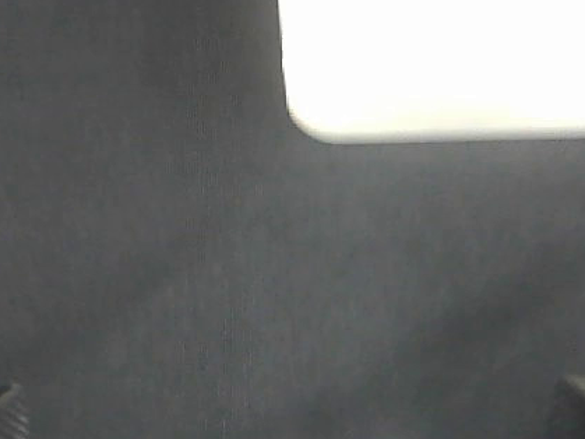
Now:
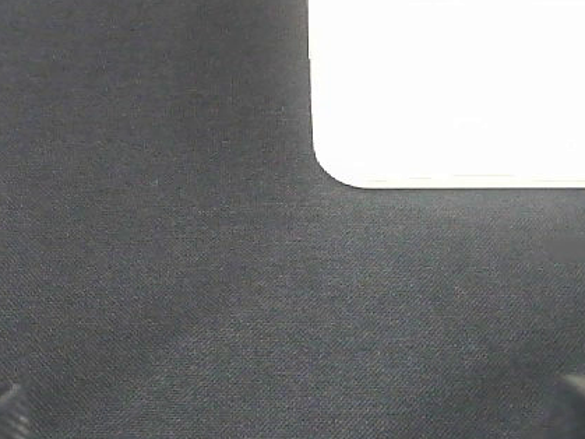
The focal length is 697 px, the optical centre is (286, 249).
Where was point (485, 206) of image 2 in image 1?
[456, 155]
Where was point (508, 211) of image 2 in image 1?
[479, 160]
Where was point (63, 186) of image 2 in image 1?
[33, 142]
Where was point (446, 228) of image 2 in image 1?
[418, 178]
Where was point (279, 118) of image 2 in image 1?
[251, 68]
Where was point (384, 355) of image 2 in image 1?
[358, 305]
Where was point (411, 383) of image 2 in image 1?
[384, 331]
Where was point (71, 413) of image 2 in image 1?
[52, 369]
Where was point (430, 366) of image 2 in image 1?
[403, 315]
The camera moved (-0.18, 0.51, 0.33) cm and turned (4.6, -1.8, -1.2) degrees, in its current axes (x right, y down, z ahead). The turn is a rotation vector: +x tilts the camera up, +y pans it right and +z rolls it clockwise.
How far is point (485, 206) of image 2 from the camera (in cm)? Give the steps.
In image 1: (456, 155)
Lens distortion: small
Corrected for the turn = (456, 155) rotated by (-4.6, 1.8, 1.2) degrees = (479, 215)
Disparity in y = 215 - 206 = 9 px, too small to triangulate
Estimated depth ≈ 40.2 cm
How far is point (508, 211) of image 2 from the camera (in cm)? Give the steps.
In image 1: (479, 160)
Lens distortion: small
Corrected for the turn = (479, 160) rotated by (-4.6, 1.8, 1.2) degrees = (503, 220)
Disparity in y = 220 - 211 = 9 px, too small to triangulate
Estimated depth ≈ 40.0 cm
